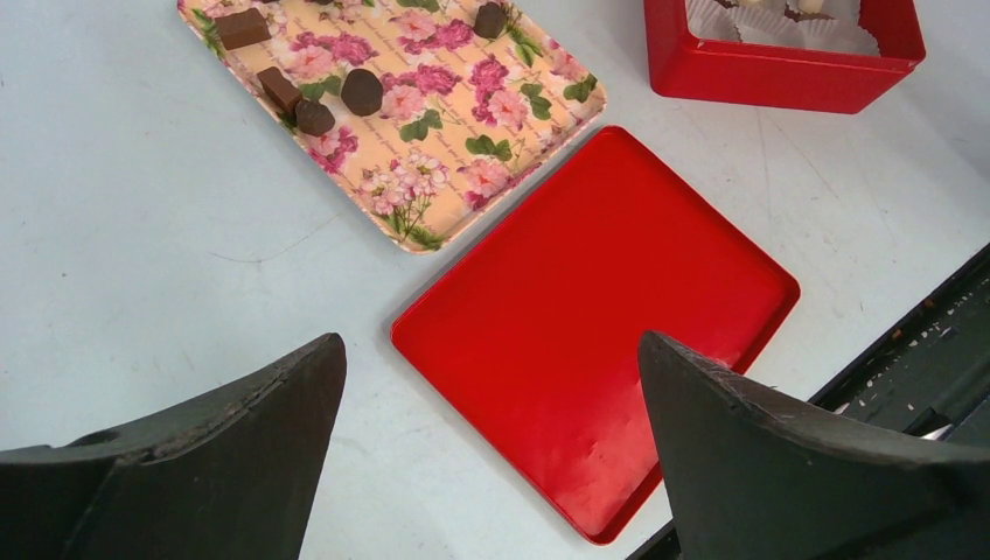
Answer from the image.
Input: Could a small leftward step, from the camera's view, help line the gripper up with the red lid?
Output: No
Input: Is the pixel column number of the red box near [703, 69] higher than that of the image's centre column?
Output: Yes
Input: To approach the red lid from its side facing toward the gripper, should you come in from the left or right, in the camera's view?
Output: Left
Input: If the wrist turned the camera toward the red box near [703, 69], would it be turning right or left?
Output: Right
